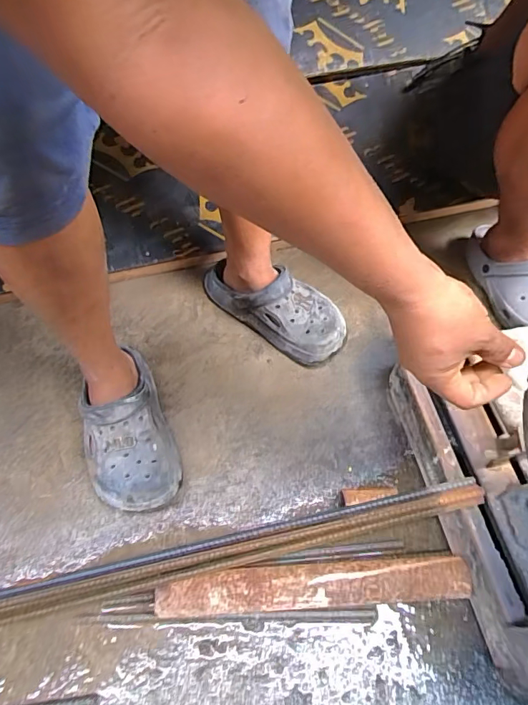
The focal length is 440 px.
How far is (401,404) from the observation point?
26.87 inches

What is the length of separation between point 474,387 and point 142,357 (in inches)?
21.48

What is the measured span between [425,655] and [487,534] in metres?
0.165

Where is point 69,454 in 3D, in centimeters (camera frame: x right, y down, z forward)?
(-30.0, 15.7, 68.5)

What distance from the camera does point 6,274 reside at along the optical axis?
0.452 metres

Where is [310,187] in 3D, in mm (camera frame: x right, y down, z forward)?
(27, -96, 259)

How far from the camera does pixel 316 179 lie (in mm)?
259

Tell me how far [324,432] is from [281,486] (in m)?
0.106

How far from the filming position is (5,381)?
75.0 centimetres

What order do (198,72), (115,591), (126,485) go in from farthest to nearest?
(126,485) → (115,591) → (198,72)

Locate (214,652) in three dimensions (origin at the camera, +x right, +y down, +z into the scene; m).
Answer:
(-0.061, 0.372, 0.551)

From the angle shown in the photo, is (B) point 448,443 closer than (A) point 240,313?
Yes

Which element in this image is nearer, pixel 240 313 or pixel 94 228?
pixel 94 228

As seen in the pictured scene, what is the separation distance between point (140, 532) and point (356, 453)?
13.11 inches

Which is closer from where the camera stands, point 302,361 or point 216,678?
point 216,678

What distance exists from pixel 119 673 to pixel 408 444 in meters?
0.488

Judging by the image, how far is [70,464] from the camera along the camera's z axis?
676 millimetres

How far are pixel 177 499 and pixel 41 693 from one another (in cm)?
26.8

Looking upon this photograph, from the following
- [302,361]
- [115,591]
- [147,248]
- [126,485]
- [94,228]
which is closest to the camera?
[94,228]

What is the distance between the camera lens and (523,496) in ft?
1.826

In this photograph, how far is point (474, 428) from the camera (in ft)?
2.021

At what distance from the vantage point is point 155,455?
2.045ft

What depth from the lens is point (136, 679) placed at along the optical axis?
0.539 metres
